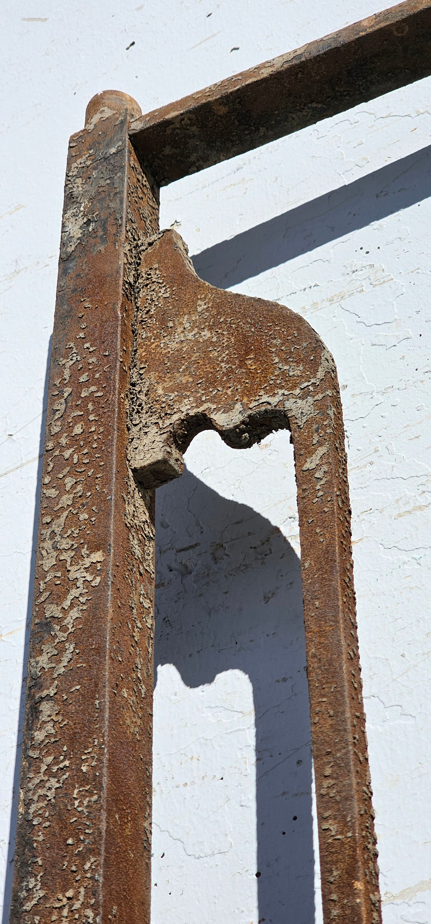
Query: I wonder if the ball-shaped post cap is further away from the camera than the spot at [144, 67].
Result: no
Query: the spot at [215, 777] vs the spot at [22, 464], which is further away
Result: The spot at [22, 464] is further.
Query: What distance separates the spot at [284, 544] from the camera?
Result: Roughly 105.2 cm from the viewpoint.
